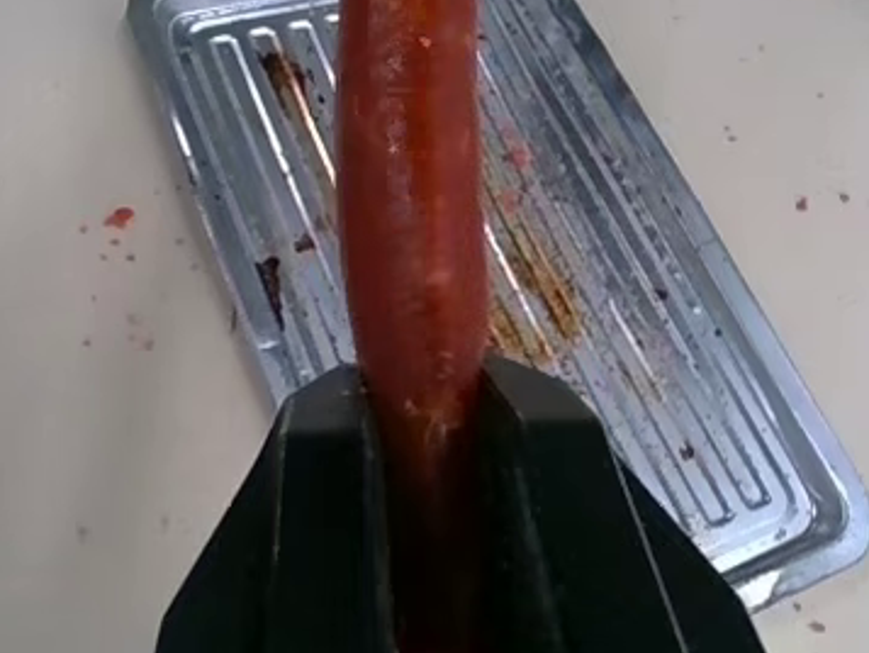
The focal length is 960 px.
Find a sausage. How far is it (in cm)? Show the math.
Location: (412, 225)
Endpoints: (348, 299), (487, 294)
Apparent size = √((487 - 348)² + (299 - 294)²) = 139 px
True size ≈ 1.3 cm
Distance from the camera = focal length · true size / apparent size = 960 · 1.3 / 139 = 9.0 cm
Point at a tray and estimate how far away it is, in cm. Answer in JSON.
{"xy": [621, 298], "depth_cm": 27.3}
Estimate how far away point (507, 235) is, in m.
0.276
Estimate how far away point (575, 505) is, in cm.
6.9
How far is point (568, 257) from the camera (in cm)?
27.6
